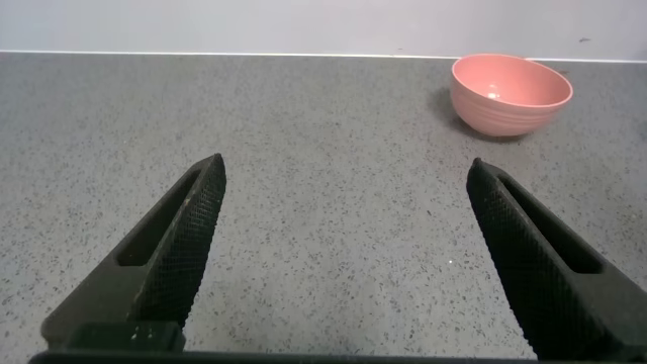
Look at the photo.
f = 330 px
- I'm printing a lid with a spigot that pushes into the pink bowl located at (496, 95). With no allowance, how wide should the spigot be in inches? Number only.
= 5
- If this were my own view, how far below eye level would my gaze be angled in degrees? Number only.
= 45
